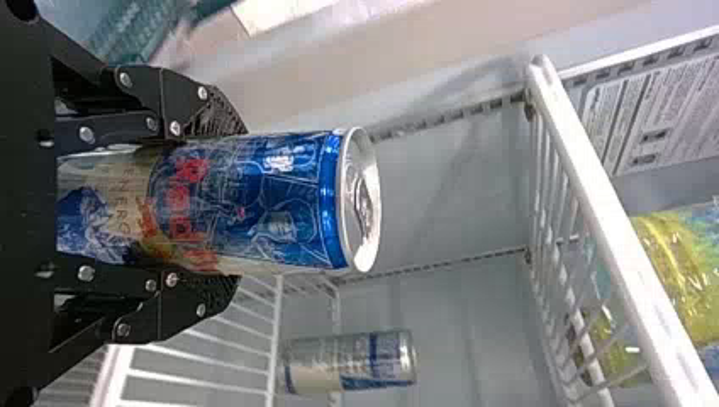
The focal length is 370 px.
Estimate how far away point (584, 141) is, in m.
0.180
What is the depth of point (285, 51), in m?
0.241
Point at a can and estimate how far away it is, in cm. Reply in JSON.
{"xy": [212, 206], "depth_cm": 13.1}
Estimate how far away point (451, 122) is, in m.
0.283
